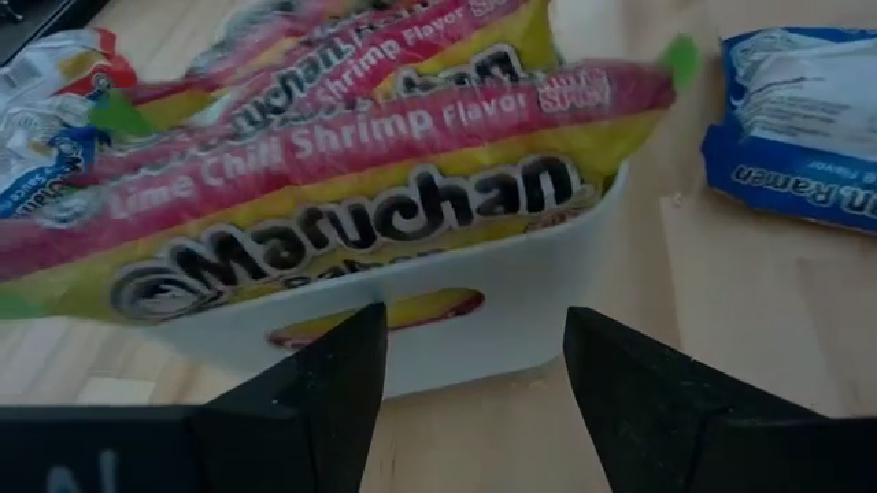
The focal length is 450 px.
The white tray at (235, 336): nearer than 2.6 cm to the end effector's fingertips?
No.
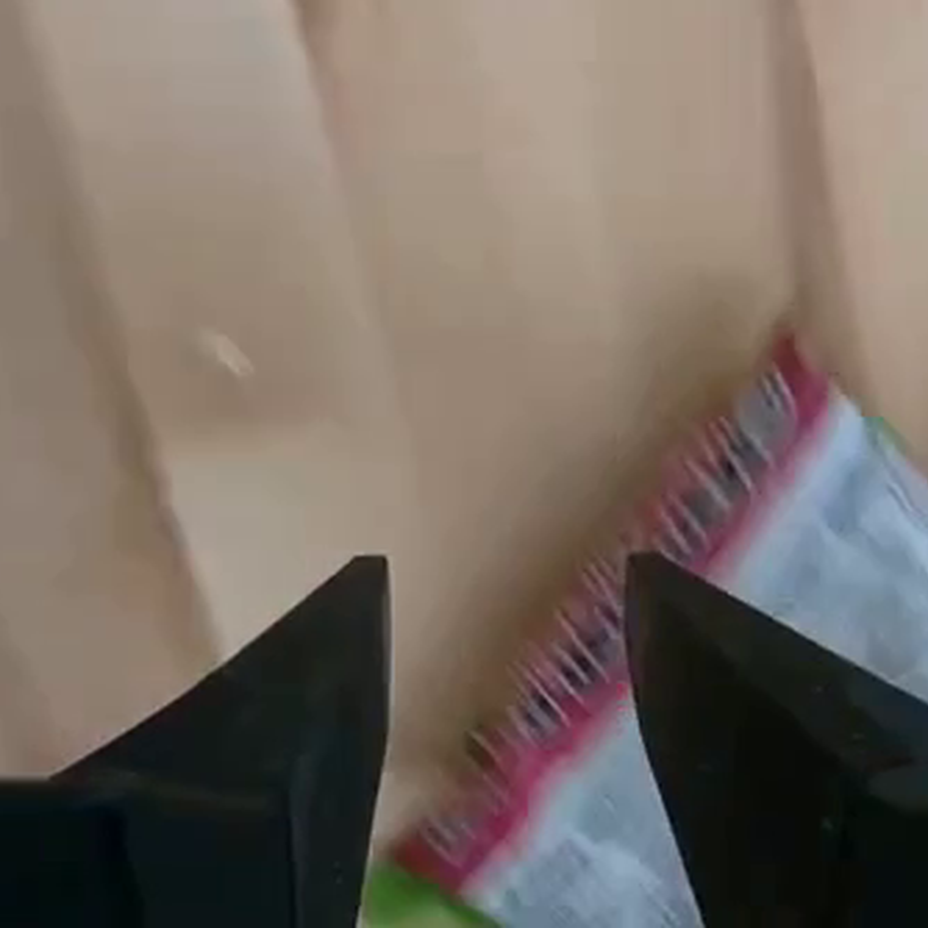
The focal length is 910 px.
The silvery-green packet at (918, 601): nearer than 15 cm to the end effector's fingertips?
Yes.
